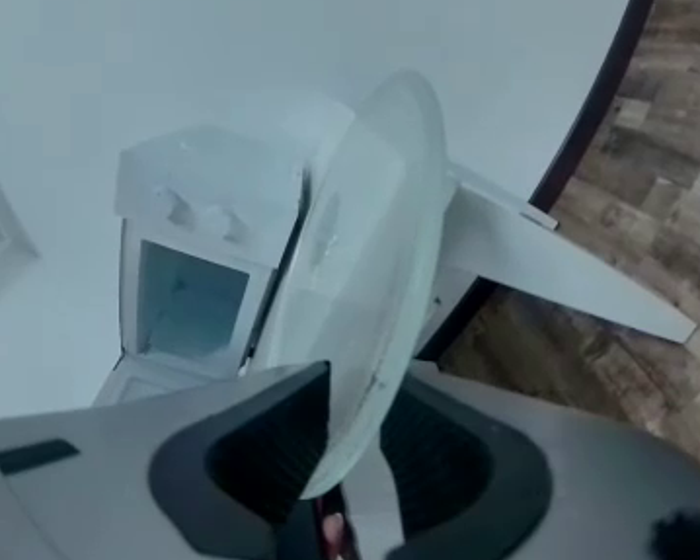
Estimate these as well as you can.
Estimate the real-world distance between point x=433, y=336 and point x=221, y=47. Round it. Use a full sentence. The actual distance between point x=433, y=336 and point x=221, y=47 is close to 117 cm.
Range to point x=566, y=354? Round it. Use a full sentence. The estimated depth of point x=566, y=354 from the camera is 73 cm.
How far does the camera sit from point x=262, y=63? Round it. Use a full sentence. The z-distance from the camera to point x=262, y=63 is 52 cm.
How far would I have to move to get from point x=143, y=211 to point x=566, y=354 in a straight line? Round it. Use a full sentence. Point x=143, y=211 and point x=566, y=354 sit about 101 cm from each other.
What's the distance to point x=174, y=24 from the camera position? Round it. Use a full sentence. Looking through the camera, point x=174, y=24 is about 44 cm away.
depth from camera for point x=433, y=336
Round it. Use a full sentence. Point x=433, y=336 is at a depth of 117 cm.
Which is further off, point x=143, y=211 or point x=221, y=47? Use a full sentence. Of point x=143, y=211 and point x=221, y=47, the one farther from the camera is point x=221, y=47.
